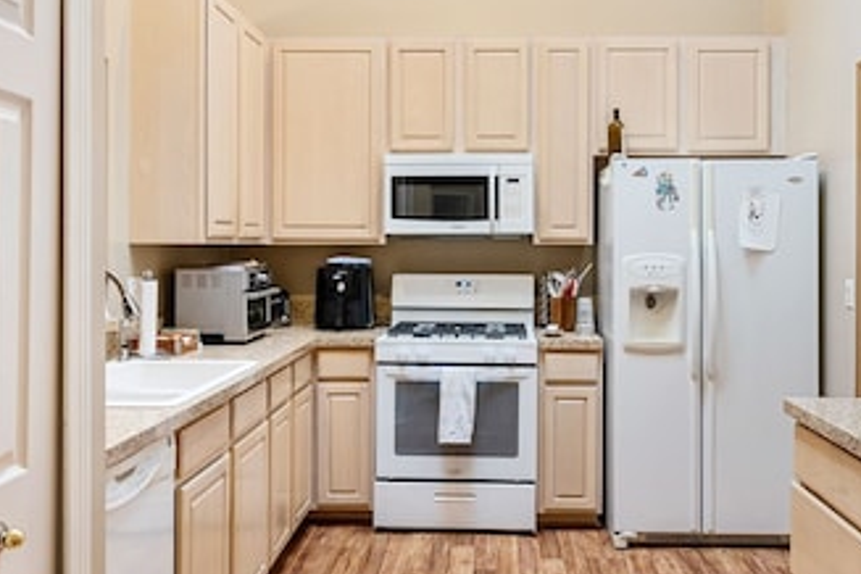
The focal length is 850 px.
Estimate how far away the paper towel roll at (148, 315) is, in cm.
314.8
